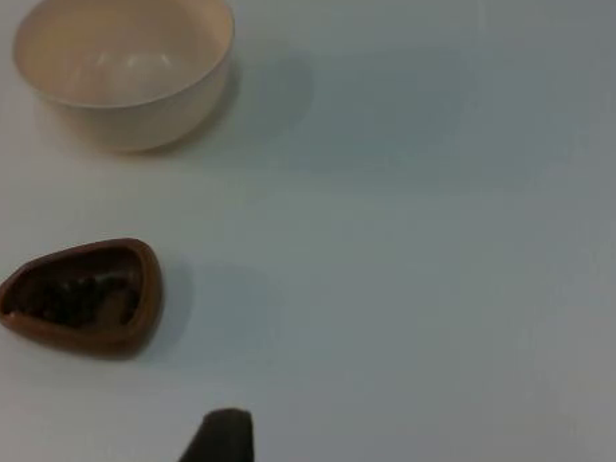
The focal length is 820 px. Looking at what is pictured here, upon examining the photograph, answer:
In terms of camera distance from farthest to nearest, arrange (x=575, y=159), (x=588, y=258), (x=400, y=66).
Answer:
(x=400, y=66), (x=575, y=159), (x=588, y=258)

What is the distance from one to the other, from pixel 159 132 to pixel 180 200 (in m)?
0.046

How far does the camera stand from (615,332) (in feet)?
1.495

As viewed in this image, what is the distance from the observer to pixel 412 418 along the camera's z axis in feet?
1.396

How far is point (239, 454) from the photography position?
10.1 cm

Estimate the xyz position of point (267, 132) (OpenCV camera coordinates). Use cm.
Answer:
(-2.8, -6.9, 57.1)

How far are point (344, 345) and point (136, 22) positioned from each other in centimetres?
29.6

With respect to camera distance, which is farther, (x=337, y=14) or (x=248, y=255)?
(x=337, y=14)

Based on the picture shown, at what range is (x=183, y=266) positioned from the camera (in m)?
0.495

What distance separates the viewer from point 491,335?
45.7 centimetres

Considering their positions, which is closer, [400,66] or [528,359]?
[528,359]

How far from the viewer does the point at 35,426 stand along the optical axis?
16.87 inches

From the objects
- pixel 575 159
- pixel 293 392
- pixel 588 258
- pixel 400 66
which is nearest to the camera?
pixel 293 392

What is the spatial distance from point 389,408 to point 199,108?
0.759 ft

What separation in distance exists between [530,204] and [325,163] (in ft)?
0.442

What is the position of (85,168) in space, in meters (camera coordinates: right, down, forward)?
(-0.151, -0.042, 0.553)

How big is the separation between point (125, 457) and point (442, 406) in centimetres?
16.6

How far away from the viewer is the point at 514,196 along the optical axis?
524 mm

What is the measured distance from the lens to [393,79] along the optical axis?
60.3 cm

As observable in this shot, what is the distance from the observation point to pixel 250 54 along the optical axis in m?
0.629

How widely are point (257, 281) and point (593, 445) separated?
0.665 feet

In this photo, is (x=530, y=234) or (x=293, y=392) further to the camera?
(x=530, y=234)

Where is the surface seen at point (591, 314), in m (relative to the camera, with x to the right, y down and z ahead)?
(0.158, 0.047, 0.464)
